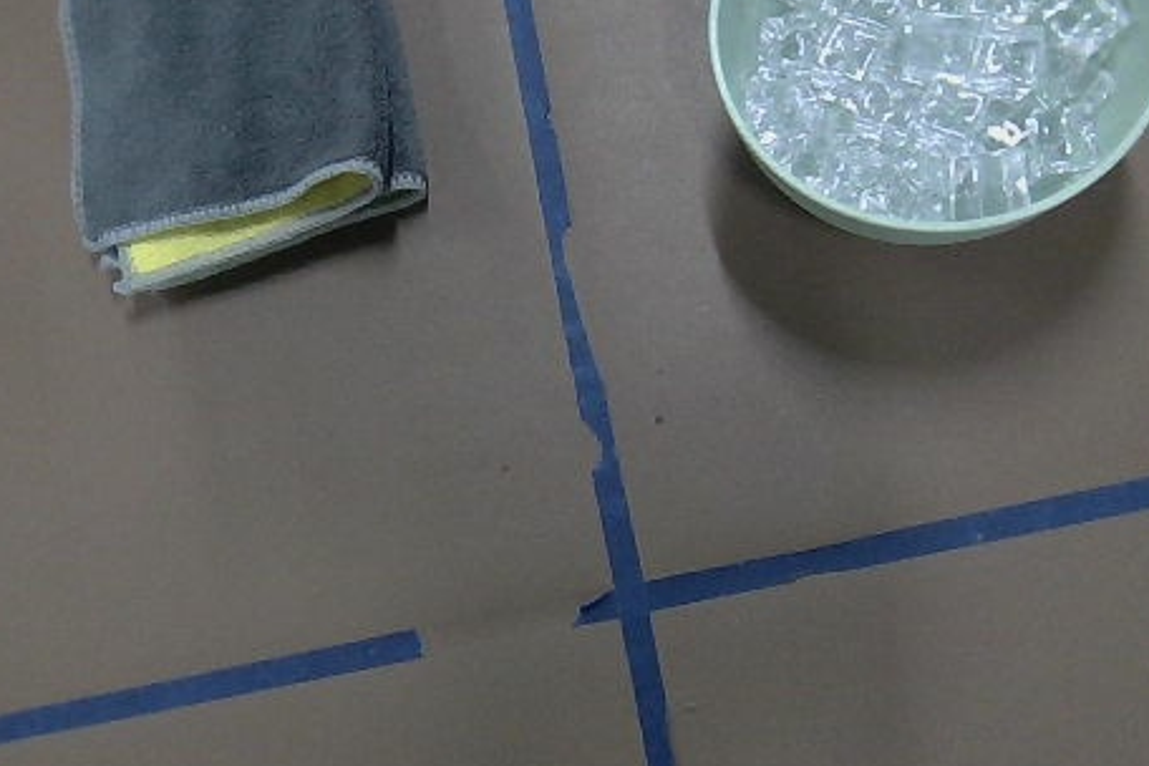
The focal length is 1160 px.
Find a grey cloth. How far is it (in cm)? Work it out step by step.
Position in the image: (235, 64)
Endpoints: (74, 140), (405, 60)
Apparent size = √((405 - 74)² + (140 - 60)²) = 341 px
Physical size ≈ 12.5 cm
Depth = focal length × physical size / apparent size = 1160 × 12.5 / 341 = 42.5 cm
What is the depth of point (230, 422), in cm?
41.2
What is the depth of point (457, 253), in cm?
41.2
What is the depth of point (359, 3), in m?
0.42
